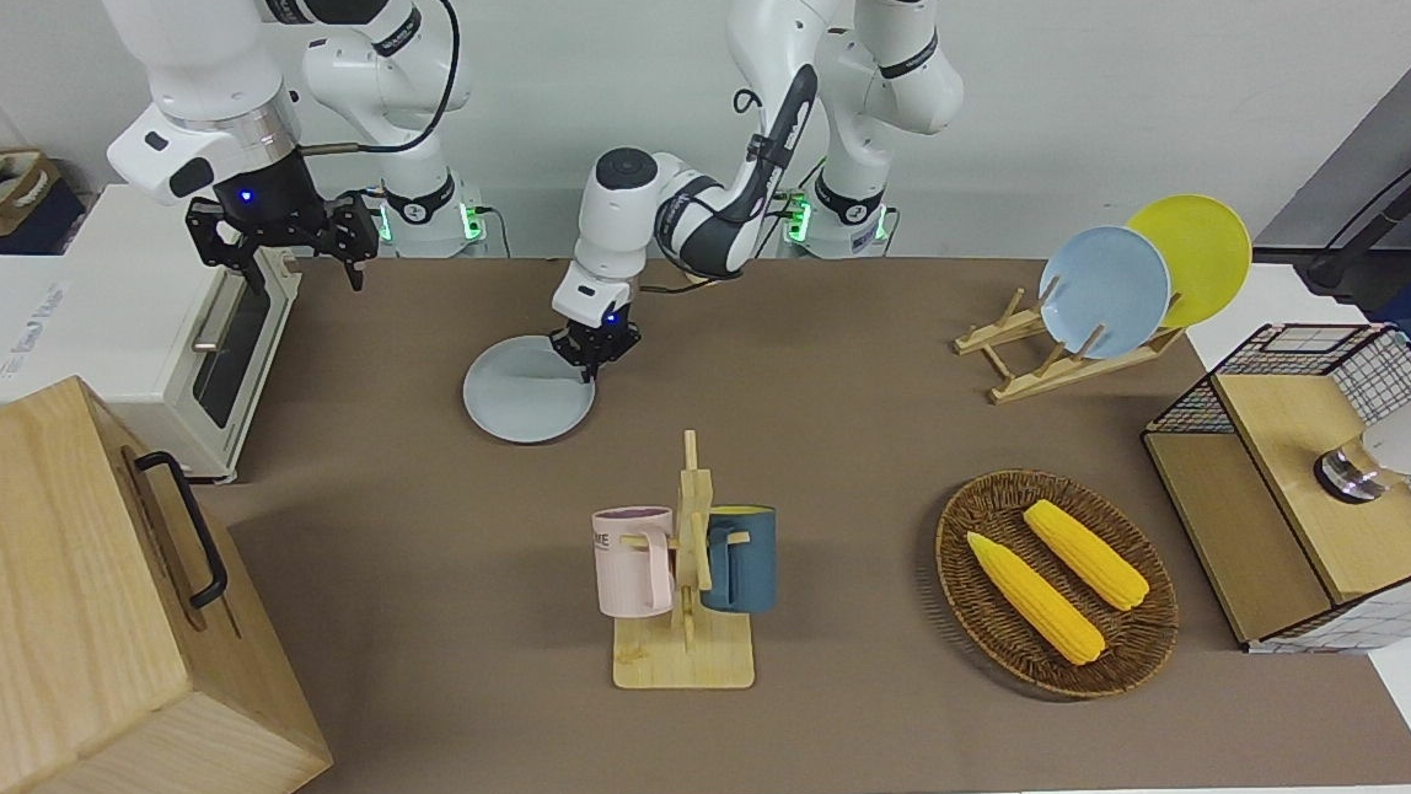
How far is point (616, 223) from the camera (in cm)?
84.4
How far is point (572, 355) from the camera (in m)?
1.036
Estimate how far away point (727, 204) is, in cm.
86.5
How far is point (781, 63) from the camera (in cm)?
82.4
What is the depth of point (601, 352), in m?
1.043
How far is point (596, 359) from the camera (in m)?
1.060
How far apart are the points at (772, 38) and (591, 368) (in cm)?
48.5
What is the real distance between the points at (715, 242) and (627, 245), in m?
0.102
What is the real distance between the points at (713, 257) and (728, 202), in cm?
6.5
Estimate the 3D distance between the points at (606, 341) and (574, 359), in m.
0.055
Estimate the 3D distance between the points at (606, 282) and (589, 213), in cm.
9.0
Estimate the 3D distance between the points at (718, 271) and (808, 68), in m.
0.242
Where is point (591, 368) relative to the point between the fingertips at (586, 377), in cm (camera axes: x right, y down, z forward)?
0.9, -1.3, -2.6
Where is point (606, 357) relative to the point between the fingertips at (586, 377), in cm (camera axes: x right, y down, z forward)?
3.1, -2.9, -3.5
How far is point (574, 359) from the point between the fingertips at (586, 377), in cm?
6.5
